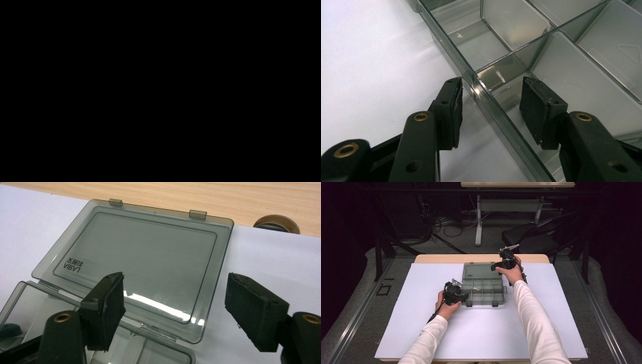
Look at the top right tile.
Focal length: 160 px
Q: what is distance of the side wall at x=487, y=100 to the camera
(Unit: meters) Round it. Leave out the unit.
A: 0.07
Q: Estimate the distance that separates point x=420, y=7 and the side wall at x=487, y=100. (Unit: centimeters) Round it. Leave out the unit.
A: 7
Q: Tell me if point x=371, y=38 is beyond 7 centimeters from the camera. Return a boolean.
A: True
